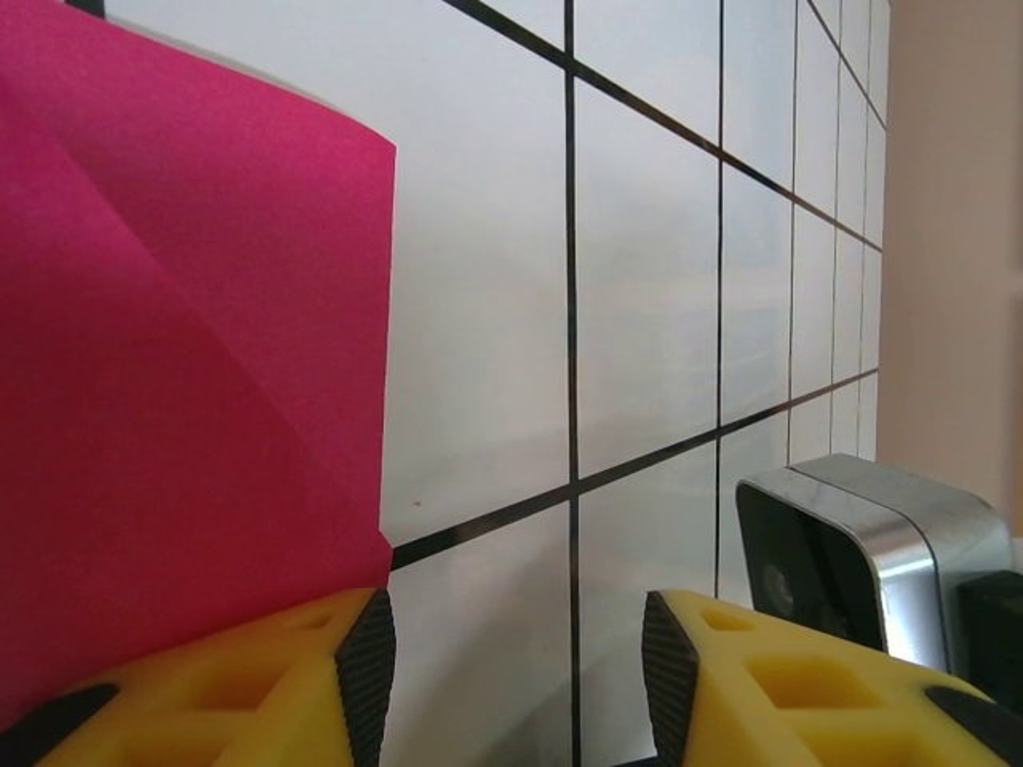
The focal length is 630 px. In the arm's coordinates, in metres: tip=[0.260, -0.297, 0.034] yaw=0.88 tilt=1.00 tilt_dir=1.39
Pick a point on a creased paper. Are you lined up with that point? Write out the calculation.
Creased paper: pixel (160, 400)
Going straight down, the gripper lands at: (394, 581)
Offset right in the image ≈ -0.040 m
Offset up in the image ≈ 0.033 m
Image right, in the arm's axes = (cos(yaw), sin(yaw)) = (cos(0.88), sin(0.88)) = (0.637, 0.771)
Image up, in the arm's axes = (-sin(yaw), cos(yaw)) = (-0.771, 0.637)
Move = offset right × image right + offset up × image up = -0.040 × (0.637, 0.771) + 0.033 × (-0.771, 0.637) = (-0.051, -0.010) m
Goal = tip + move = (0.260, -0.297) + (-0.051, -0.010) = (0.209, -0.307) m
Distance to move = √((-0.051)² + (-0.010)²) = 0.052 m
Lined up (within 0.02 m)? 0.052 ≥ 0.02, so no
